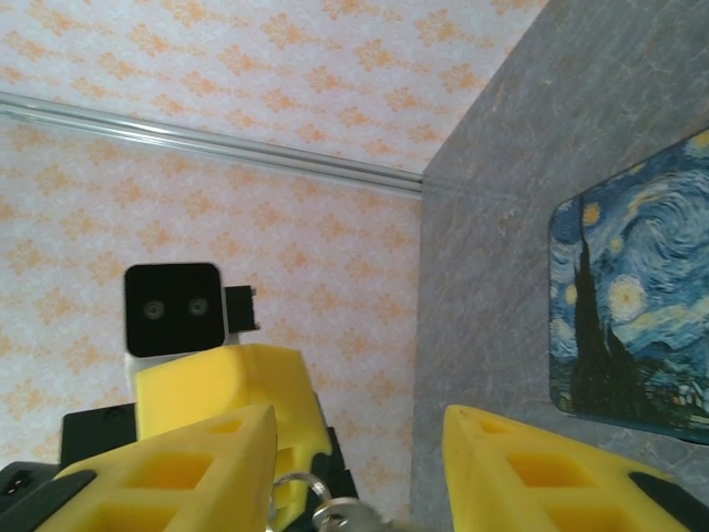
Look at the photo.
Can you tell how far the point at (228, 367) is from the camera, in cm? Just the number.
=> 10.7
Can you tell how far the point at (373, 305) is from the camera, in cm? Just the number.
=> 80.2
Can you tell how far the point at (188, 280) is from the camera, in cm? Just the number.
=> 19.6
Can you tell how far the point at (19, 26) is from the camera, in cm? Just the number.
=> 59.5
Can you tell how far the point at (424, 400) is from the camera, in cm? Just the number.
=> 64.0
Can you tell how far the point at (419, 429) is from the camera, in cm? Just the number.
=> 64.8
